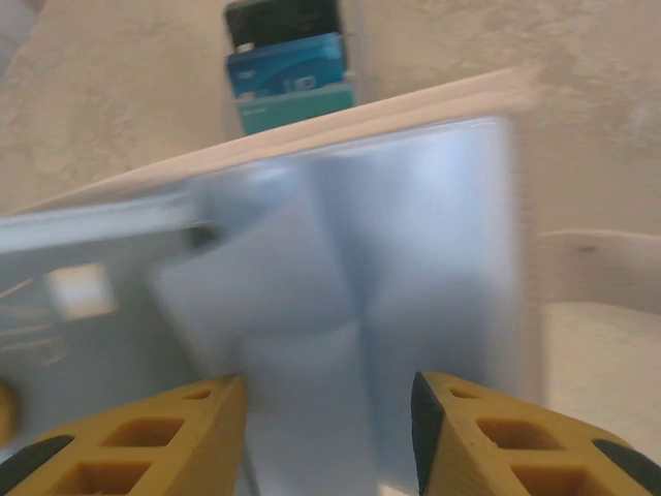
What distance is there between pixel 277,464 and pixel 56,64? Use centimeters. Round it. They're about 54 centimeters apart.
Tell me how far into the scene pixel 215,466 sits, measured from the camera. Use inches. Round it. About 3 inches.
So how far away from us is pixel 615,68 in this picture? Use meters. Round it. I'd say 0.27 meters.
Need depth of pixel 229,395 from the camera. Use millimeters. About 81 millimeters from the camera.
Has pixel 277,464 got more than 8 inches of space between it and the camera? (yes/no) no
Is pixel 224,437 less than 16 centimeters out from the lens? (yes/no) yes
